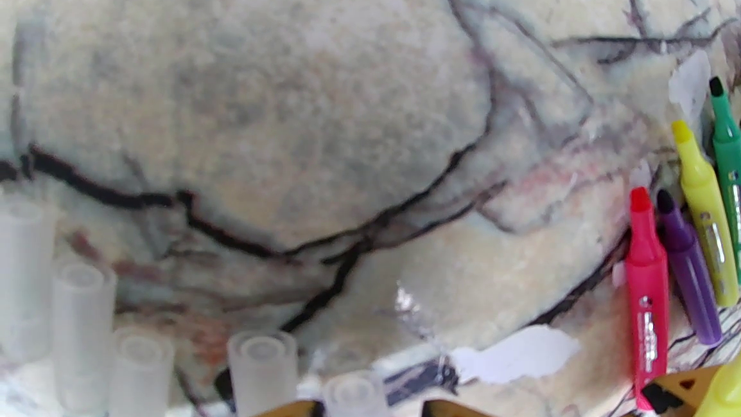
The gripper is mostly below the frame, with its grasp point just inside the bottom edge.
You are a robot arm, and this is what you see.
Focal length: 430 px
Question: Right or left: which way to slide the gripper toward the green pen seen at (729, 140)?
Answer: I'd say right.

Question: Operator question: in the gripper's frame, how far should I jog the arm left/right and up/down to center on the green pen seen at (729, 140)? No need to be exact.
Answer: It's 6 inches to the right and 2 inches up in the gripper's frame.

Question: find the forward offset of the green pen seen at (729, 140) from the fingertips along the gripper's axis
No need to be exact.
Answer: The green pen seen at (729, 140): 2 inches.

